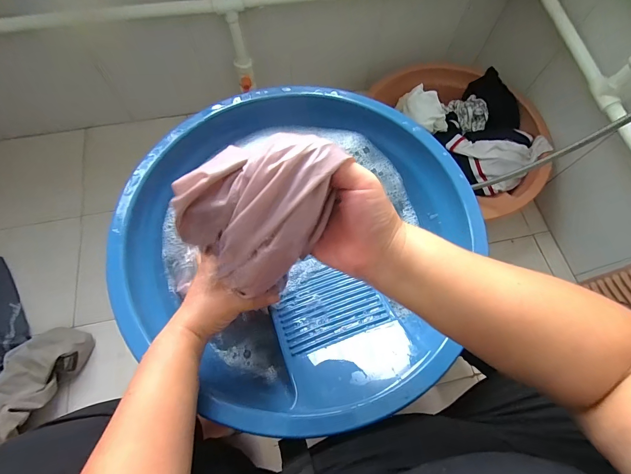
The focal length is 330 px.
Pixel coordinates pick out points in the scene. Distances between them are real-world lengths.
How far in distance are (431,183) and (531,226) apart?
602 millimetres

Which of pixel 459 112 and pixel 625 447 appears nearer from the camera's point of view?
pixel 625 447

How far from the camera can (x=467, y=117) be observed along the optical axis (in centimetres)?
88.1

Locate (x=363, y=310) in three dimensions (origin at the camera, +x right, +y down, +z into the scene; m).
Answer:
(0.064, 0.097, 0.434)

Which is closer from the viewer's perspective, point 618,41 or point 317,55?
point 618,41

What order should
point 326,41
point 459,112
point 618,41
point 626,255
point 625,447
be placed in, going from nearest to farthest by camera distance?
1. point 625,447
2. point 618,41
3. point 626,255
4. point 459,112
5. point 326,41

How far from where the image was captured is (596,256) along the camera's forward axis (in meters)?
0.82

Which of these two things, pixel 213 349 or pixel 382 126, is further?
pixel 382 126

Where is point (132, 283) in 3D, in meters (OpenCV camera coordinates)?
(-0.232, 0.059, 0.416)

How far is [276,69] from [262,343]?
0.84 m

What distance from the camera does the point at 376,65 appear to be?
1.06 metres

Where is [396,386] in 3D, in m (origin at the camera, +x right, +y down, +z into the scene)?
(0.091, 0.168, 0.366)

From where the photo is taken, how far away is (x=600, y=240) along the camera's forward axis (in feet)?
2.62

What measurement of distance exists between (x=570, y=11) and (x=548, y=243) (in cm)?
56.6

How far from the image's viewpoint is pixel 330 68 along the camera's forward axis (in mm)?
1051

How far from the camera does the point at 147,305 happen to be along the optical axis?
16.35 inches

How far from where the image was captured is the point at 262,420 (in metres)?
0.34

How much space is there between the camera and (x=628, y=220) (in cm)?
71.1

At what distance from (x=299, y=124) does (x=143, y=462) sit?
1.620 feet

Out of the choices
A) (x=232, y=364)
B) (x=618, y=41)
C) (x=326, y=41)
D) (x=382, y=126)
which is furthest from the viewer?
(x=326, y=41)

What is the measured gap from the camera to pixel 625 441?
211 millimetres

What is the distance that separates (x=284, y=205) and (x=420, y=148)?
350 mm

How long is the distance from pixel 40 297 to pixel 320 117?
2.682ft
